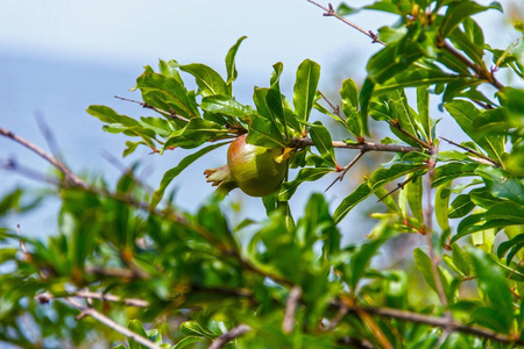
Query: How broad is the unripe pomegranate at pixel 249,169? Give it in centimeters.
Result: 4.9 centimeters.
Query: How much length does the green leaf at pixel 415,79 have? Give it in centimeters.
Result: 5.6 centimeters.
Query: What's the as-the-crow-flies distance from the narrow leaf at pixel 177,171 to the green leaf at pixel 415,79? Give it in centimeters.
Result: 21.6 centimeters.
